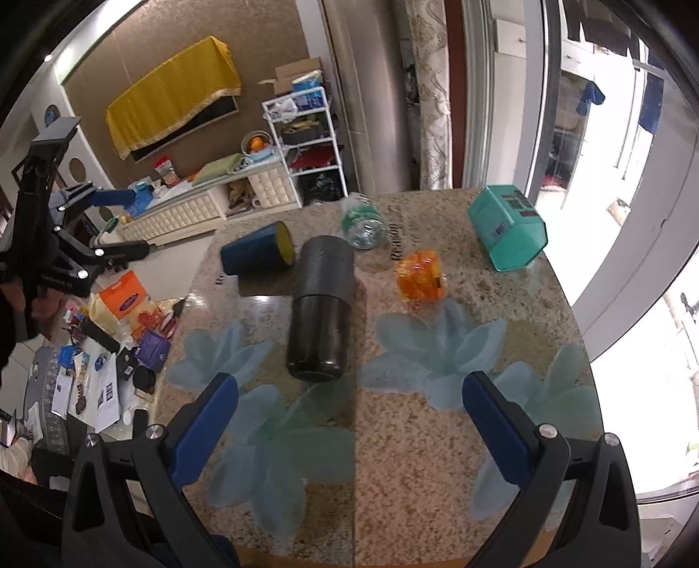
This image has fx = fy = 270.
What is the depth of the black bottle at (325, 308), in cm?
31.6
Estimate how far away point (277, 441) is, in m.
0.282
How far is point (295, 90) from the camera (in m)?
1.067
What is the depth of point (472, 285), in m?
0.361
